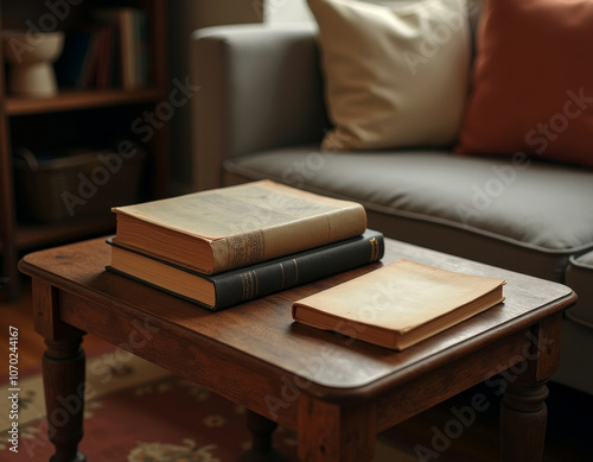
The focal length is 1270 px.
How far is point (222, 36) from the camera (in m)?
2.232
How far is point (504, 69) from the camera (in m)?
2.140
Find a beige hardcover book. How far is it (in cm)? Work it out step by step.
Location: (236, 226)
Endpoints: (118, 233), (364, 216)
Size in pixels = sqrt((364 - 118)^2 + (233 - 216)^2) = 247 px
Physical size: about 28.3 cm
Depth = focal length * physical size / size in pixels = 1270 * 28.3 / 247 = 145.5 cm
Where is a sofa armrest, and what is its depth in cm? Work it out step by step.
Location: (253, 93)
Endpoints: (193, 185), (304, 24)
Size in pixels = sqrt((304 - 193)^2 + (185 - 24)^2) = 196 px
Physical size: about 35.3 cm
Depth = focal length * physical size / size in pixels = 1270 * 35.3 / 196 = 228.7 cm
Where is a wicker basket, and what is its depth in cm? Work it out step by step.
Location: (75, 183)
Endpoints: (16, 189), (141, 175)
Size in pixels = sqrt((141 - 16)^2 + (189 - 175)^2) = 126 px
Physical size: about 26.7 cm
Depth = focal length * physical size / size in pixels = 1270 * 26.7 / 126 = 269.1 cm
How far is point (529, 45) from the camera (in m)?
2.101
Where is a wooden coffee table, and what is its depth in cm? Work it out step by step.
Location: (300, 353)
Endpoints: (39, 329), (552, 372)
Size in pixels = sqrt((552 - 39)^2 + (372 - 329)^2) = 515 px
Physical size: about 54.9 cm
Depth = focal length * physical size / size in pixels = 1270 * 54.9 / 515 = 135.4 cm
